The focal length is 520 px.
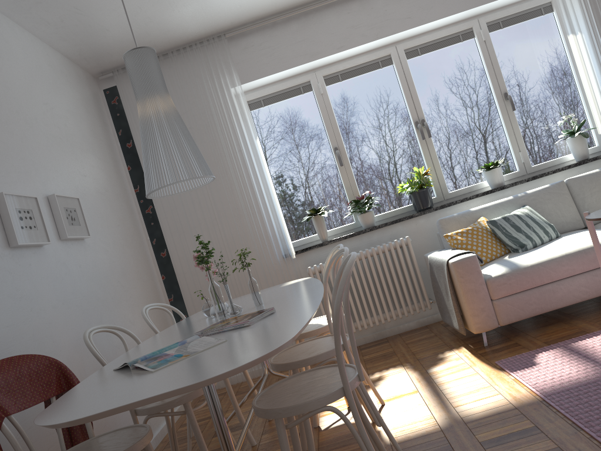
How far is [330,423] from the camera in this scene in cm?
288

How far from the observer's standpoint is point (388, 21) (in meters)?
4.45

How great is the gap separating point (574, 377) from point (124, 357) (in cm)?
204

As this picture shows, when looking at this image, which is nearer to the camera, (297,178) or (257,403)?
(257,403)

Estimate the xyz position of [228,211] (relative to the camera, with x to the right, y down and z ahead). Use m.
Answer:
(-0.61, -0.20, 4.43)

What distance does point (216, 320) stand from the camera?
2.46 m

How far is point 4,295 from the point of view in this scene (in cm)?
240

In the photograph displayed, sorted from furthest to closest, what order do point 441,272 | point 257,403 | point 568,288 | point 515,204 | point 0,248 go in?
point 515,204
point 441,272
point 568,288
point 0,248
point 257,403

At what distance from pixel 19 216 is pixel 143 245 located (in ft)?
5.90

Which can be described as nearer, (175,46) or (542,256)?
(542,256)

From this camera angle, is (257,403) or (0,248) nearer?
(257,403)

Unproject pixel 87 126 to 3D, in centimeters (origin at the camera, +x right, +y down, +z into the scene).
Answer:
(-164, -83, 402)

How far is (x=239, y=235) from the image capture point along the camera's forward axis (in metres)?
4.42

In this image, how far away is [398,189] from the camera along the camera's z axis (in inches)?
185

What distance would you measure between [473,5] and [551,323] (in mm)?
2724

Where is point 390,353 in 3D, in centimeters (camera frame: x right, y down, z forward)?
(67, 89, 390)

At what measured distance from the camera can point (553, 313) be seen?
11.9ft

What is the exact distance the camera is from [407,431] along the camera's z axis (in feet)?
8.07

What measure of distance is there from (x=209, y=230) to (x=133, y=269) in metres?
0.73

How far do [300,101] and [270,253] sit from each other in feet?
4.70

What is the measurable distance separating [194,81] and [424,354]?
2895mm

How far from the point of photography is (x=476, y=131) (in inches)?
184

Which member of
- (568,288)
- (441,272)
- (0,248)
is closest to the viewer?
(0,248)
